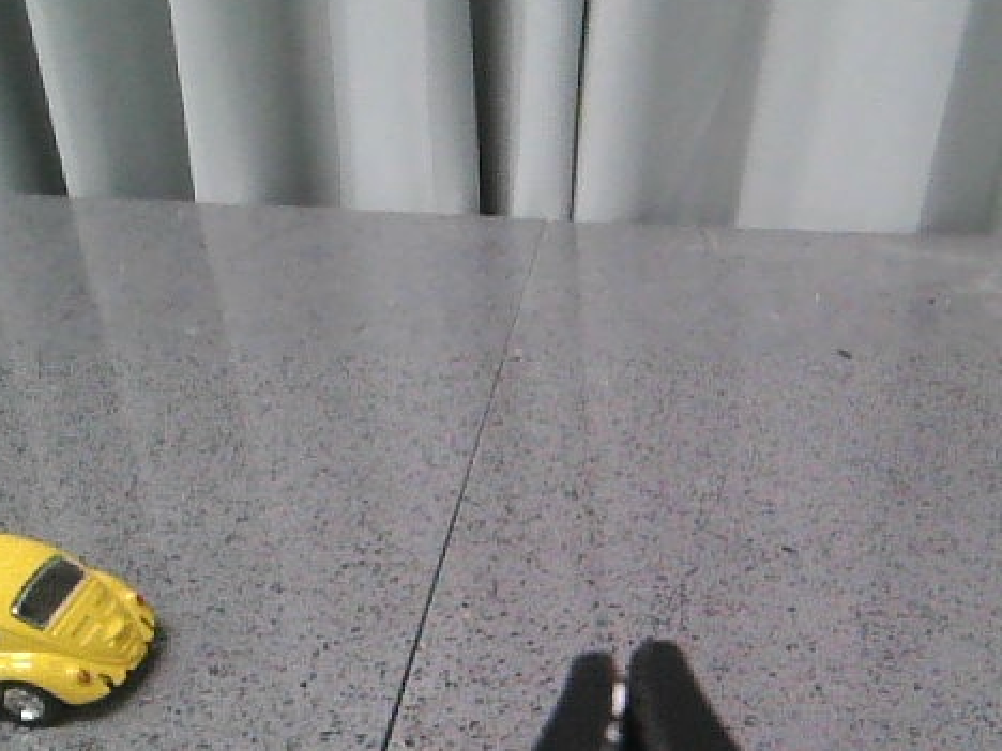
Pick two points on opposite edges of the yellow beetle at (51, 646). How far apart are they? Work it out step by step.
Real span ~ 4.8 cm
Endpoints: (51, 544), (51, 711)
Apparent span = 711 - 544 = 167 px
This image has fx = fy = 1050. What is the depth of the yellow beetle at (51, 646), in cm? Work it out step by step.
Distance = focal length * real span / apparent span = 1050 * 4.8 / 167 = 30.2 cm
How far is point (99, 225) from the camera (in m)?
0.642
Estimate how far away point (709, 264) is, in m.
0.624
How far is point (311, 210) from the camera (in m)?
0.682
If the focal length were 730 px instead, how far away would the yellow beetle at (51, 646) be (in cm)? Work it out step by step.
Distance = focal length * real span / apparent span = 730 * 4.8 / 167 = 21.0 cm
